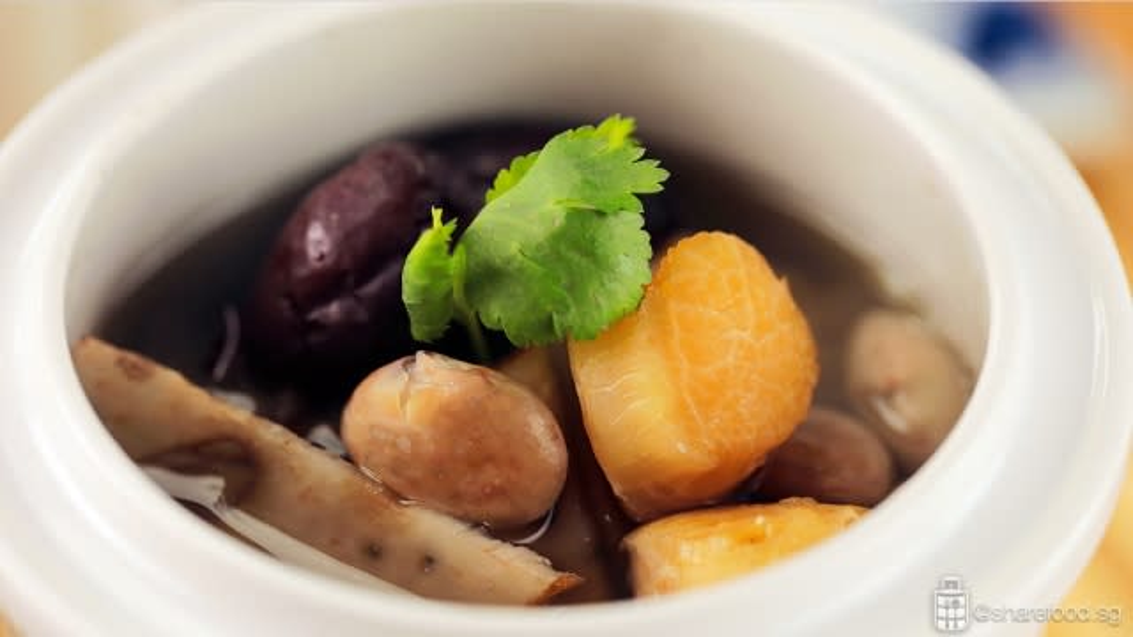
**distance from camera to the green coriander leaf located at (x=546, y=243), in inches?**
7.8 inches

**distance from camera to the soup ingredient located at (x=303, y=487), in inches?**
7.8 inches

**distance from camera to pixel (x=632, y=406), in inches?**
7.6 inches

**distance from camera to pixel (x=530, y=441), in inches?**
7.6 inches

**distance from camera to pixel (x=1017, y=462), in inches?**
7.4 inches

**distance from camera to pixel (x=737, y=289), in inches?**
7.8 inches

